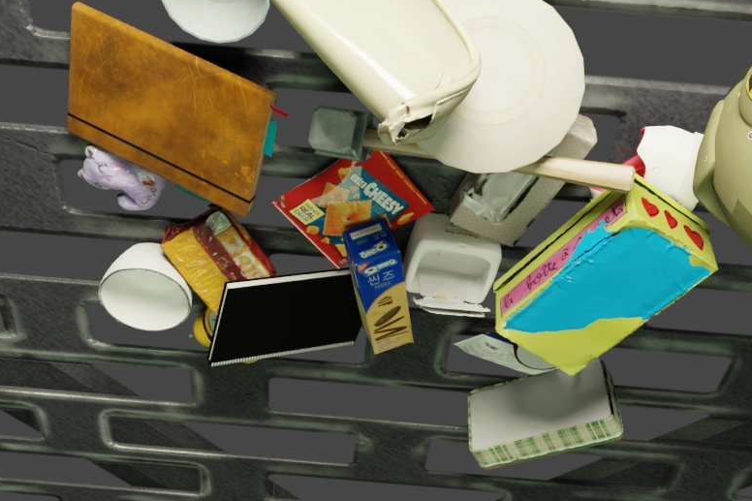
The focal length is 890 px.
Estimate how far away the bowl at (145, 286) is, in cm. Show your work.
Edge pixels: (120, 253), (172, 328)
Real size ≈ 11.5 cm
Size in the image = √((172 − 120)² + (328 − 253)²) = 91 px
Distance = focal length × real size ÷ size in the image = 890 × 11.5 ÷ 91 = 112.5 cm
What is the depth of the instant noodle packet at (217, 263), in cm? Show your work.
Edge pixels: (165, 232), (220, 304)
Real size ≈ 11.2 cm
Size in the image = √((220 − 165)² + (304 − 232)²) = 91 px
Distance = focal length × real size ÷ size in the image = 890 × 11.2 ÷ 91 = 109.5 cm
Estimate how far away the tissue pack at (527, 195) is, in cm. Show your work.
Edge pixels: (579, 114), (477, 236)
Real size ≈ 17.8 cm
Size in the image = √((579 − 477)² + (236 − 114)²) = 159 px
Distance = focal length × real size ÷ size in the image = 890 × 17.8 ÷ 159 = 99.6 cm
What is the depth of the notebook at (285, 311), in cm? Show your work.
Edge pixels: (213, 333), (360, 313)
Real size ≈ 18.9 cm
Size in the image = √((360 − 213)² + (333 − 313)²) = 148 px
Distance = focal length × real size ÷ size in the image = 890 × 18.9 ÷ 148 = 113.7 cm
